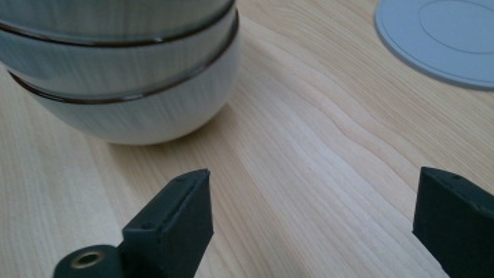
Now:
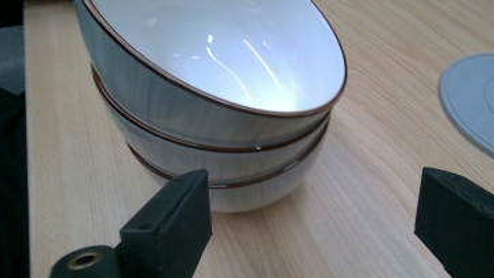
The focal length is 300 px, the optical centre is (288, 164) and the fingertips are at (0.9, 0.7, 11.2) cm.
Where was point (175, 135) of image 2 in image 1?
[47, 33]
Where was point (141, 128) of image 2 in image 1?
[3, 30]
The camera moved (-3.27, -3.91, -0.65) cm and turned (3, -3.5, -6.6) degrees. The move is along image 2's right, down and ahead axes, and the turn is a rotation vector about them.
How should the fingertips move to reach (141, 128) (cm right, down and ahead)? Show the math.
Same point in image 1: (3, 30)
Lens distortion: too large to triangulate
Estimated depth ≈ 11.6 cm
Right of the camera = (x − centre x) × depth ÷ focal length = (141 − 288) × 11.6 ÷ 300 = -5.7 cm
Down from the camera = (y − centre y) × depth ÷ focal length = (128 − 164) × 11.6 ÷ 300 = -1.4 cm
Offset = (right, down, depth) − fingertips = (-5.7, -1.4, 11.6) − (0.9, 0.7, 11.2) = (-6.6, -2.1, 0.4) cm
If I closed now, would that point be between the fingertips? no
